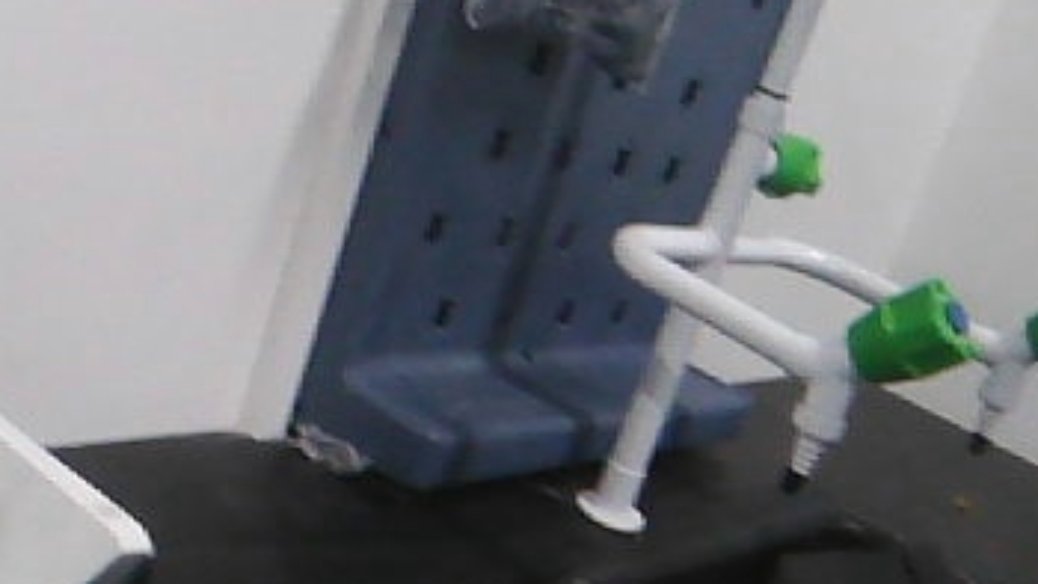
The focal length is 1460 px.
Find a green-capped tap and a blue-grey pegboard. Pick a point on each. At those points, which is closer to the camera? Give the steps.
Green-capped tap: pixel (906, 339), depth ≈ 66.7 cm
Blue-grey pegboard: pixel (484, 339), depth ≈ 96.2 cm
Depths: 66.7 < 96.2
Closer: green-capped tap
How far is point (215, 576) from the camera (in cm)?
11.3
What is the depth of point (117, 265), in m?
0.742
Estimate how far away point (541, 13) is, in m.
0.758
